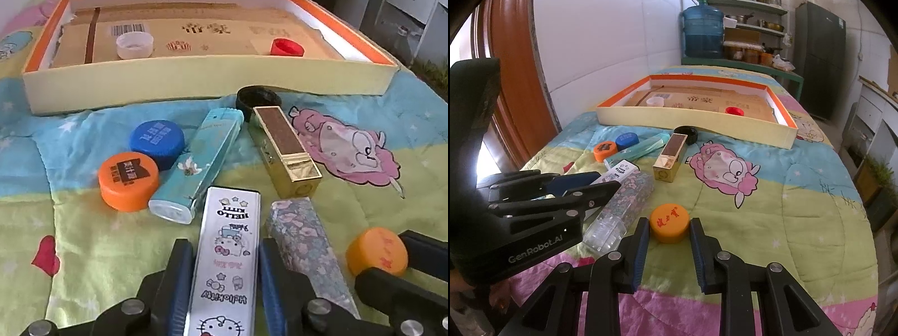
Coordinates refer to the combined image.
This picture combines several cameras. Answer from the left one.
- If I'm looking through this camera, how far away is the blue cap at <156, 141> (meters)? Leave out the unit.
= 0.158
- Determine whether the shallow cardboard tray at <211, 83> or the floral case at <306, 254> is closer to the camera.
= floral case
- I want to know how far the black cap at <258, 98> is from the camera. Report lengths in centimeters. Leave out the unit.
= 20.2
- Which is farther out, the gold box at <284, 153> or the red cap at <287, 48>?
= red cap
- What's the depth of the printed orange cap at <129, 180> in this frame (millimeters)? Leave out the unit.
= 138
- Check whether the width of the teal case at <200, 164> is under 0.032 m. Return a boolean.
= True
